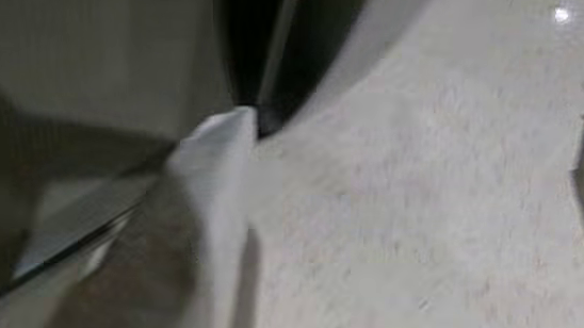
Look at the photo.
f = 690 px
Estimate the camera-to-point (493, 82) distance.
About 34.9 cm.

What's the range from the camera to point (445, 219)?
About 30.7 cm.

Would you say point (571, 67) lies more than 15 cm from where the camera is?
Yes.

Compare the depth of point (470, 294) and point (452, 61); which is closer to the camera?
Point (470, 294).

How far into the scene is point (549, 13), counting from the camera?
About 38.1 cm.

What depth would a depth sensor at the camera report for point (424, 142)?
About 32.3 cm.

